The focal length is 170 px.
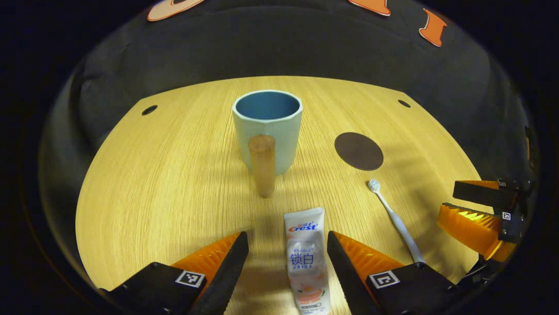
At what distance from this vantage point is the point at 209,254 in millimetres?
99

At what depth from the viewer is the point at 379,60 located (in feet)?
1.494

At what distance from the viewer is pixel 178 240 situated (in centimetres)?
15.4

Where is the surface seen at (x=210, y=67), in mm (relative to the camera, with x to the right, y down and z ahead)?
(-257, -383, 488)

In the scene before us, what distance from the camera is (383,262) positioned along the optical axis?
7.6 centimetres

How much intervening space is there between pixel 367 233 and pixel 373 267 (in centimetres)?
10.4

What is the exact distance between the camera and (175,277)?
2.31 inches

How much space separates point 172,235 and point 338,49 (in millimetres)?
714

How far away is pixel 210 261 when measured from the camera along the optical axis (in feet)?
0.297

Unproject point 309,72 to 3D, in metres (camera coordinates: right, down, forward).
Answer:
(0.105, -0.366, 0.540)

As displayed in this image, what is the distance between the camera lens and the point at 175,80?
0.499 meters

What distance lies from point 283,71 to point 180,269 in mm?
648

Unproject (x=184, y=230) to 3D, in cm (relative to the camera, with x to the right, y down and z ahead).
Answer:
(-12.2, 10.0, 16.5)

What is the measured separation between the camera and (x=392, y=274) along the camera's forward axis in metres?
0.057

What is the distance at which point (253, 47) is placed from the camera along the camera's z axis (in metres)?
0.445
